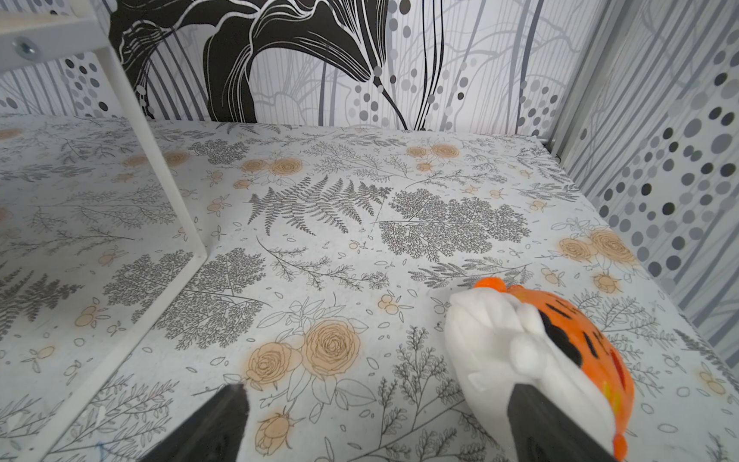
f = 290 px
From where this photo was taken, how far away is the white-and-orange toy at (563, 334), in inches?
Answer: Maybe 5.4 inches.
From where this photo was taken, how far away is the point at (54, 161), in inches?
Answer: Maybe 14.5 inches.
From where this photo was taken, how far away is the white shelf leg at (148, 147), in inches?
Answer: Maybe 7.5 inches.
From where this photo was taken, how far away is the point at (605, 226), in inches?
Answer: Maybe 11.7 inches.
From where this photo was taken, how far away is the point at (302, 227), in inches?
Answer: Maybe 11.3 inches.
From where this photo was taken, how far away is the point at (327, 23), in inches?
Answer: Maybe 15.4 inches.
